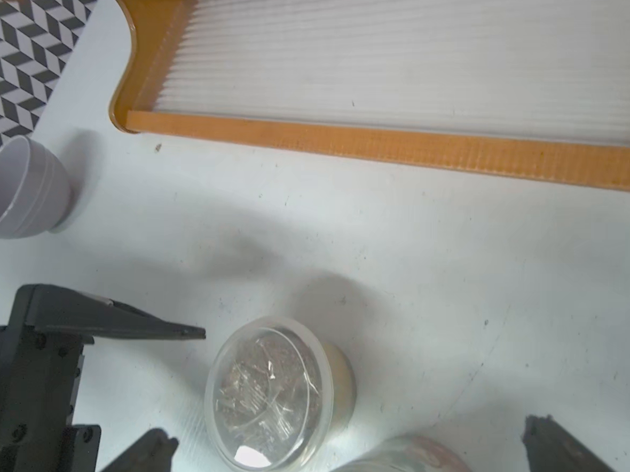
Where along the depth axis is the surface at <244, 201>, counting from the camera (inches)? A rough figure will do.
13
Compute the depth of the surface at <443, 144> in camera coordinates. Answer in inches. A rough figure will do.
9
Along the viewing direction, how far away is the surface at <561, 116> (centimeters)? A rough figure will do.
22
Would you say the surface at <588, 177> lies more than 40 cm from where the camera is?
no
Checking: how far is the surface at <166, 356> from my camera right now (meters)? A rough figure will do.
0.31
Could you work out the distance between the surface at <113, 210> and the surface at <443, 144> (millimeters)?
351
